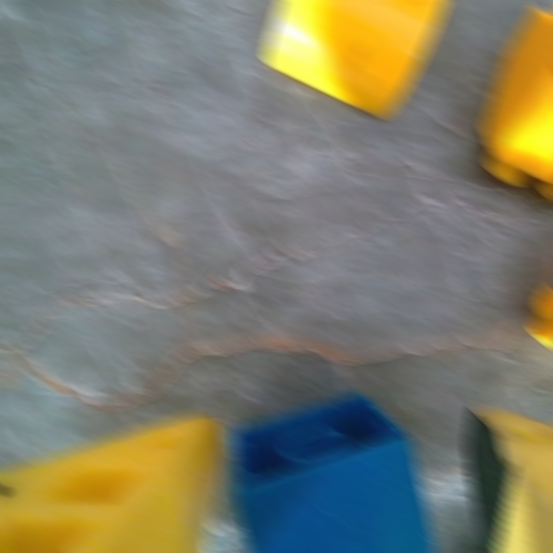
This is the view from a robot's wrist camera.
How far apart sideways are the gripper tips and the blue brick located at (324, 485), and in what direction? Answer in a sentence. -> I'd say 0.3 centimeters to the left.
